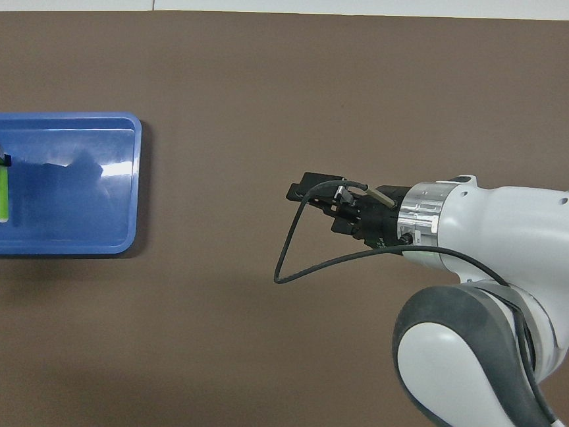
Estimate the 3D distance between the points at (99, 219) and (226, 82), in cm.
36.2
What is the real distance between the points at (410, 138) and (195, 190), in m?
0.435
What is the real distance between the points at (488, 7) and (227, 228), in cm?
69.9
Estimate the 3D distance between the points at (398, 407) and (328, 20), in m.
0.765
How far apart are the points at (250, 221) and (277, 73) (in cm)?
30.5
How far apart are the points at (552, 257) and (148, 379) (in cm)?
75.6
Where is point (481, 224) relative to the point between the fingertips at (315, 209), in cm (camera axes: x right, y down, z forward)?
15.7, 0.4, -20.8
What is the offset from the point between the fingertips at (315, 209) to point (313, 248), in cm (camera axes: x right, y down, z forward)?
-1.8, 8.5, 26.1
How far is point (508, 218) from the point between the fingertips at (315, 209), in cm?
28.3
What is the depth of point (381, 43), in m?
0.929
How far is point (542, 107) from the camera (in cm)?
91.1
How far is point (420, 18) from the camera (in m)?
0.933
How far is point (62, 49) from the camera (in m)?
0.922
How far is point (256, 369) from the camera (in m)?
0.828
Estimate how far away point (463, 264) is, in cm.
41.6
